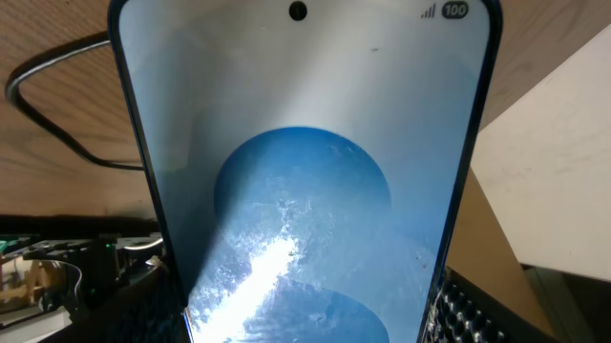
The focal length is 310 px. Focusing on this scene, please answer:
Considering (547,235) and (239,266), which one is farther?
(547,235)

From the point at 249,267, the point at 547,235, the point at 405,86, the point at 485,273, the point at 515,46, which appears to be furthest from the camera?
the point at 485,273

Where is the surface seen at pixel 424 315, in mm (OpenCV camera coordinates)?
(33, 41, 88)

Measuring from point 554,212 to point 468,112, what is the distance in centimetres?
73.6

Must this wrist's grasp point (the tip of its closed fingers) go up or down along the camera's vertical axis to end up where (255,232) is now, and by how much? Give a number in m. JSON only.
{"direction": "up", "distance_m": 0.018}

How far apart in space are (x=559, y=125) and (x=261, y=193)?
636 millimetres

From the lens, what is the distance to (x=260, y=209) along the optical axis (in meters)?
0.08

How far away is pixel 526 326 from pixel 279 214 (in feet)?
0.19

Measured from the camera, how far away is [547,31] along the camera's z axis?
13.09 inches

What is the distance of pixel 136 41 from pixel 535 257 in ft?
3.09

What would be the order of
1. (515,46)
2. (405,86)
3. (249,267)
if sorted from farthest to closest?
(515,46) > (249,267) > (405,86)

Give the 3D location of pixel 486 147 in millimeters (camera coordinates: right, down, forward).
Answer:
(448, -62, 775)

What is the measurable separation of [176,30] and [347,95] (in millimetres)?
37

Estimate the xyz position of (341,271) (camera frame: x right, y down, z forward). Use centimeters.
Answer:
(0.9, 2.7, 8.3)

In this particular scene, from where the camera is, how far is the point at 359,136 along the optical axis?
69 millimetres

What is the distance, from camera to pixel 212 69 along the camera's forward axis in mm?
64

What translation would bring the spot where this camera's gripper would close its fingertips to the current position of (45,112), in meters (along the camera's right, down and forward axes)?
(-0.172, -0.072, 0.106)

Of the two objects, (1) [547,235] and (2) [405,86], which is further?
(1) [547,235]

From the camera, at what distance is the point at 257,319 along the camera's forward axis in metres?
0.09

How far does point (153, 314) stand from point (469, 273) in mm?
912

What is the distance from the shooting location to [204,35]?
62mm

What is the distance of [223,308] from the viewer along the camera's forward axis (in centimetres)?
9.0

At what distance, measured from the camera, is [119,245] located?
48.5cm

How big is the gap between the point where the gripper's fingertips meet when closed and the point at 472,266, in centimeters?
88.0

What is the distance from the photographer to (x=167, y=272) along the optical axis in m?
0.08

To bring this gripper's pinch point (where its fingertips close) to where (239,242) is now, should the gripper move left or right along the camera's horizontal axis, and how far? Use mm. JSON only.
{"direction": "left", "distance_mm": 17}
